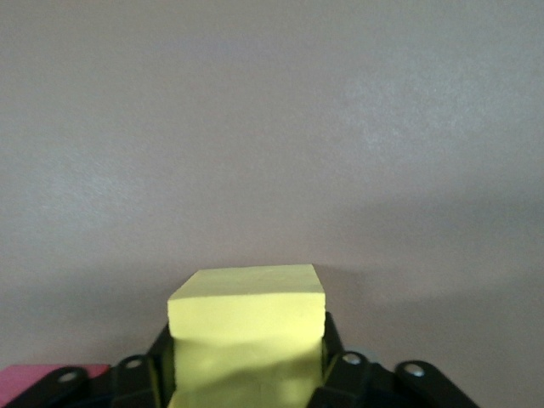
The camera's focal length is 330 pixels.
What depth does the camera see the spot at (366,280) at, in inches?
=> about 7.3 in
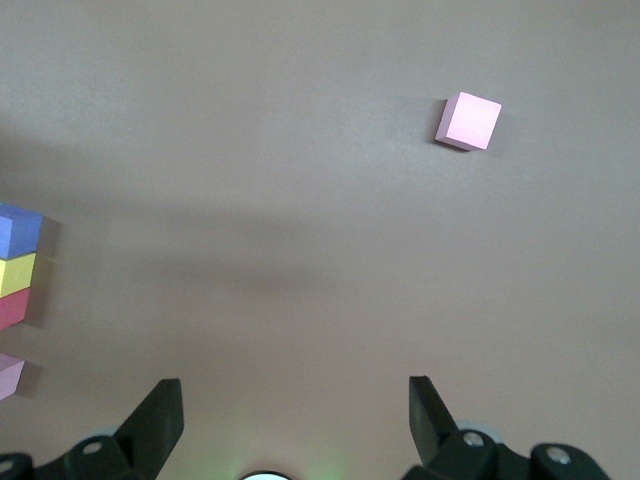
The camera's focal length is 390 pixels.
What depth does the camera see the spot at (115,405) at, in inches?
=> about 26.8 in
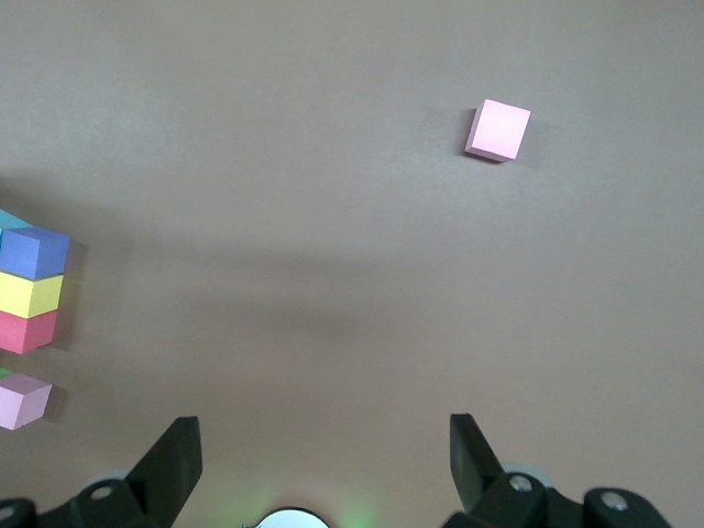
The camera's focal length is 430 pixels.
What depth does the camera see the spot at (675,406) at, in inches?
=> about 25.1 in
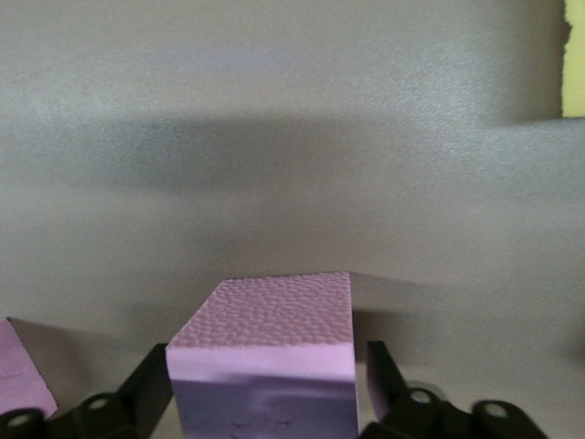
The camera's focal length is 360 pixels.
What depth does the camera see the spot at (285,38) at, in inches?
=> about 5.5 in
